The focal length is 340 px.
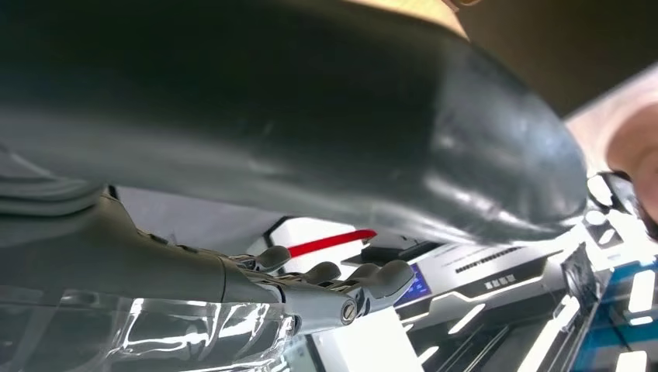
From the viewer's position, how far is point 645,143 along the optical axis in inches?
25.79

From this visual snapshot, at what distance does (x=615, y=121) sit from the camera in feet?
2.277

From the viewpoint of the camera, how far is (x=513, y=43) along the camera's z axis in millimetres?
271

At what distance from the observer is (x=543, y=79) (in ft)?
0.807

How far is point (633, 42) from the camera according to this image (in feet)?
0.683

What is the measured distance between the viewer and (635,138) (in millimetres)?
667

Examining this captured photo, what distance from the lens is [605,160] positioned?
0.730 metres

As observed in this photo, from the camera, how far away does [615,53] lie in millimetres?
214
